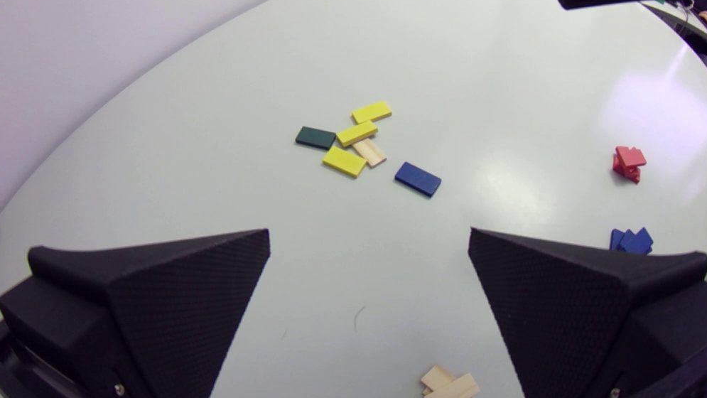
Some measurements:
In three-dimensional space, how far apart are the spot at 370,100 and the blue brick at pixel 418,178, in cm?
12.6 cm

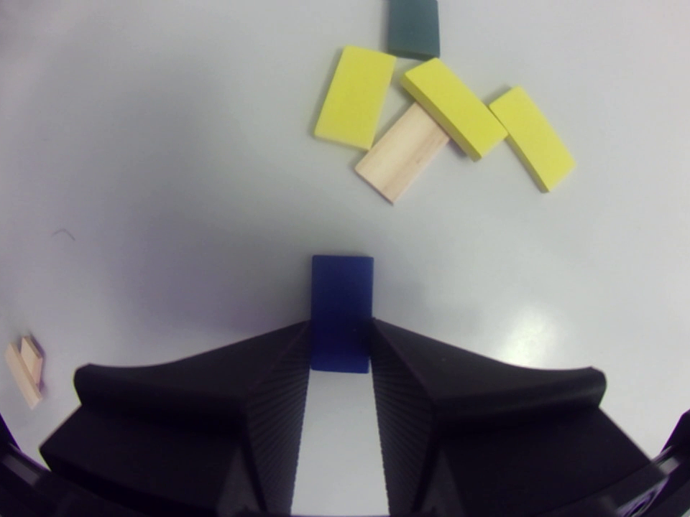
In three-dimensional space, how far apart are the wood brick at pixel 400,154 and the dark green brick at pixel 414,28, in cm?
5.7 cm

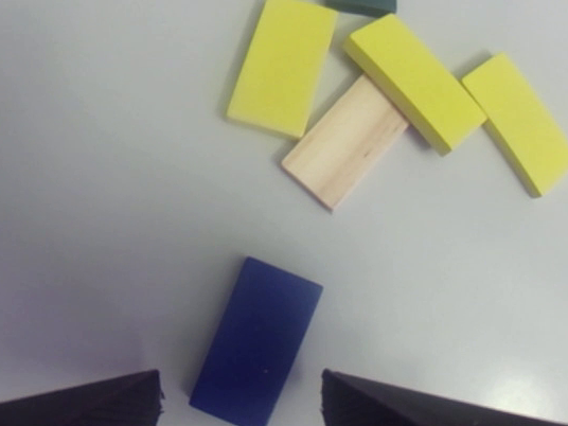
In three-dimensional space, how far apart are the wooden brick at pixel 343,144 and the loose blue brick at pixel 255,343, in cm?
5.7 cm

